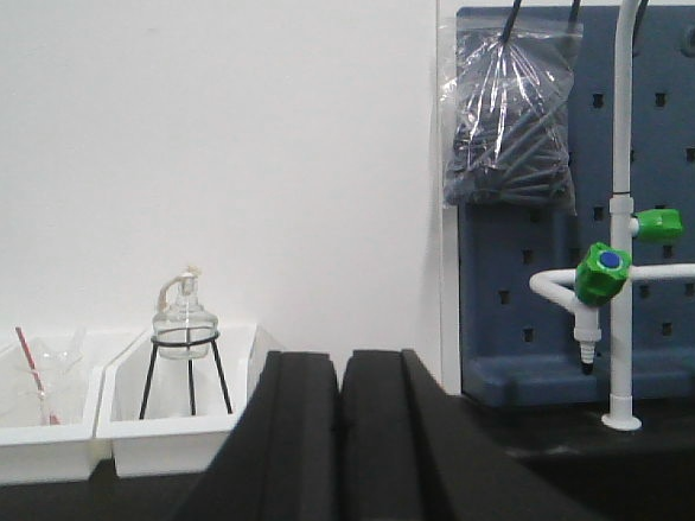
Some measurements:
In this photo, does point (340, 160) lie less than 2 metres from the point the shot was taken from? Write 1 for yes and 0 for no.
1
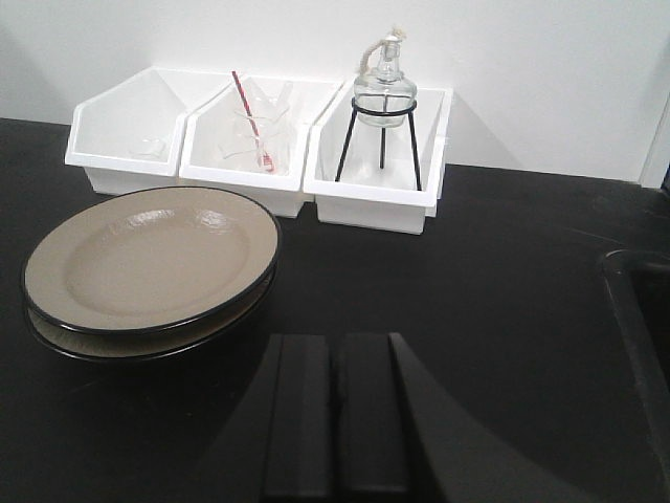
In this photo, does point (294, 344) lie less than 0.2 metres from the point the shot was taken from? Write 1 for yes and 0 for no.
1
